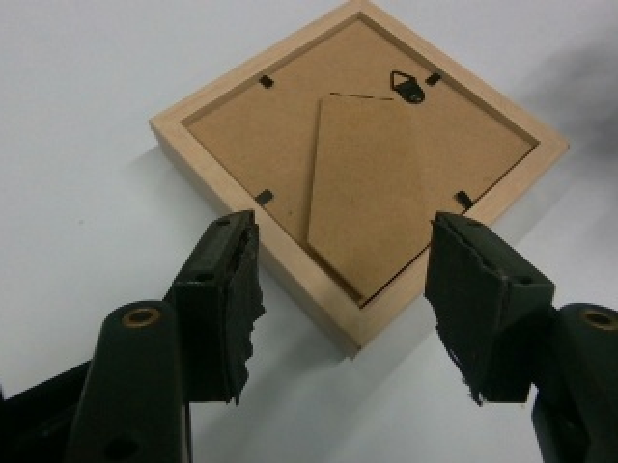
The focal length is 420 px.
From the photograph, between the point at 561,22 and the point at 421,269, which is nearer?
the point at 421,269

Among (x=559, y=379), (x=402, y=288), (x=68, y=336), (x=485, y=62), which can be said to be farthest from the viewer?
(x=485, y=62)

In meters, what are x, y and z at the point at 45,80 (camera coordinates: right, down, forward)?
(-0.137, -0.079, 0.216)

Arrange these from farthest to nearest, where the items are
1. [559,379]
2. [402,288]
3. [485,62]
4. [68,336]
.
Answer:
[485,62] > [68,336] > [402,288] > [559,379]

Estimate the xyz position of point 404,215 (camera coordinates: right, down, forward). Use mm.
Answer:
(34, -6, 148)

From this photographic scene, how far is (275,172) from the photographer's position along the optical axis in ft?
0.532

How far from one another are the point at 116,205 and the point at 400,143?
0.125 metres

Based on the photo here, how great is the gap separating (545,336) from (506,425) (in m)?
0.097

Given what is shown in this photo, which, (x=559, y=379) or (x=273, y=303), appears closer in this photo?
(x=559, y=379)

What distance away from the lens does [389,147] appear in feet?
0.536

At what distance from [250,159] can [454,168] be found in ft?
0.264

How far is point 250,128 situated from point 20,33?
0.164 metres

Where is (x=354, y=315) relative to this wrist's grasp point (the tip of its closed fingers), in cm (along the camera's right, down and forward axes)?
(0.6, 1.9, 2.1)

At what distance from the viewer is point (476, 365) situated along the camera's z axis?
0.265 ft

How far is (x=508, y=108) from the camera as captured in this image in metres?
0.174

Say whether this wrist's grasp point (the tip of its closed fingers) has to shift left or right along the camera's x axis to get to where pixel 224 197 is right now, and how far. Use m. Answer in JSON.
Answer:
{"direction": "left", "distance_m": 0.039}

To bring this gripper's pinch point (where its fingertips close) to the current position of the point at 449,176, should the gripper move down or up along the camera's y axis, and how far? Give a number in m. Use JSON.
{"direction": "up", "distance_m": 0.029}

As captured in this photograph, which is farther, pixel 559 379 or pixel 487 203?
pixel 487 203

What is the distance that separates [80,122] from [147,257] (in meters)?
0.084

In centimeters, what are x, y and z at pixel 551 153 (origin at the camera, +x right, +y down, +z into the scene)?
(9.5, -3.1, 16.5)

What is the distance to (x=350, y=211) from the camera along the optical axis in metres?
0.148

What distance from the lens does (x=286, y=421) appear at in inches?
5.88

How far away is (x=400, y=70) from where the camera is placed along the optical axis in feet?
0.613

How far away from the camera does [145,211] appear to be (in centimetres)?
18.4

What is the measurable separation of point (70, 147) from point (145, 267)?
0.076 meters

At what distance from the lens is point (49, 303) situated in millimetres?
166

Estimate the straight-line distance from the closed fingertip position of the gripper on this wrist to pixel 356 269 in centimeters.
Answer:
2.6
